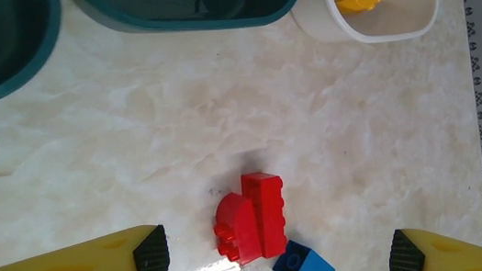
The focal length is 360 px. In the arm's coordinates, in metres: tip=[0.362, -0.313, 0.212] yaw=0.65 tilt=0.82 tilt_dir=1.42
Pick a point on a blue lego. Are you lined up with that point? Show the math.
Blue lego: pixel (304, 268)
Going straight down, the gripper lands at: (108, 178)
Error right in the picture ≈ 0.150 m
Error up in the picture ≈ -0.080 m
Picture right, in the arm's axes = (cos(yaw), sin(yaw)) = (cos(0.65), sin(0.65)) = (0.796, 0.605)
Picture up, in the arm's axes = (-sin(yaw), cos(yaw)) = (-0.605, 0.796)
Move = error right × picture right + error up × picture up = 0.150 × (0.796, 0.605) + (-0.080) × (-0.605, 0.796) = (0.168, 0.027) m
New position = tip + move = (0.362, -0.313) + (0.168, 0.027) = (0.530, -0.286) m
Length of the move = √(0.168² + 0.027²) = 0.170 m
Lined up (within 0.02 m)? 0.170 ≥ 0.02, so no
